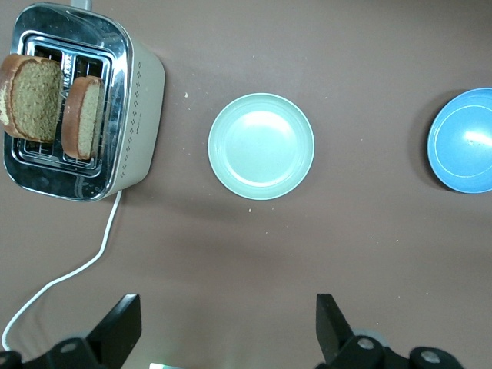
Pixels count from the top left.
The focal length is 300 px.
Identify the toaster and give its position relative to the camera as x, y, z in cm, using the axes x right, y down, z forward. -20.1, -17.9, 37.3
